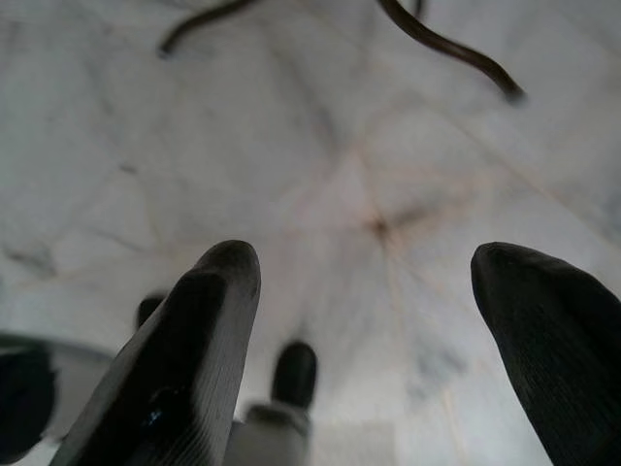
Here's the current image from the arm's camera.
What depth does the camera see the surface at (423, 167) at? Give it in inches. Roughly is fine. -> 26 in.
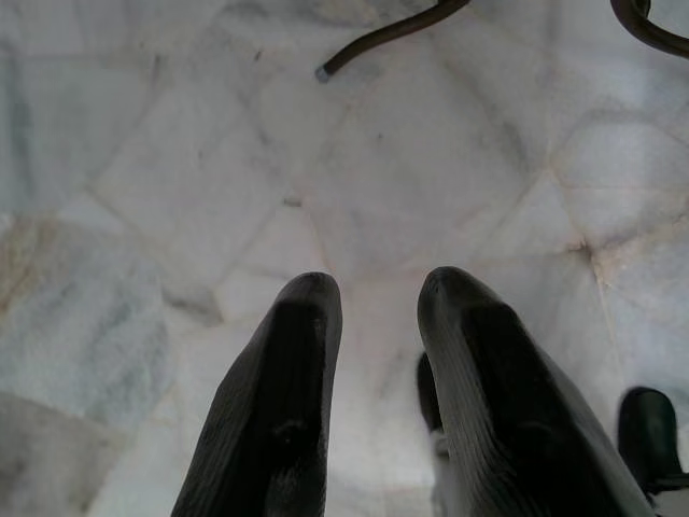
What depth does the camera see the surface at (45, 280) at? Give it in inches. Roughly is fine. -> 33 in.
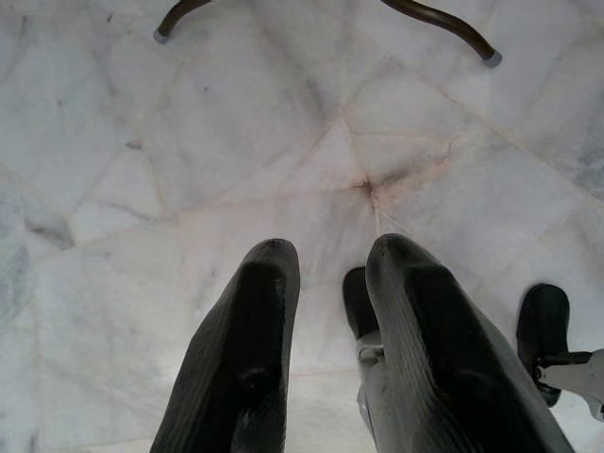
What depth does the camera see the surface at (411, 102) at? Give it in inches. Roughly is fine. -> 27 in.
